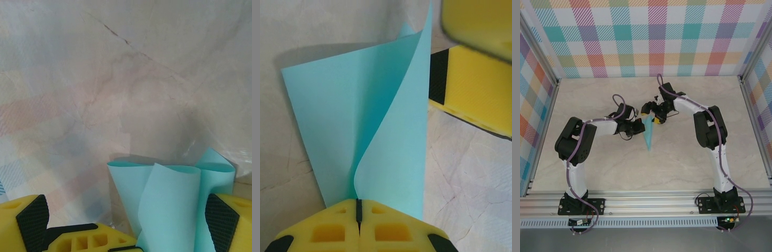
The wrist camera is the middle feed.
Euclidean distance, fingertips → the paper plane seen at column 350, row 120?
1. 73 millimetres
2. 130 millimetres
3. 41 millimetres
3.

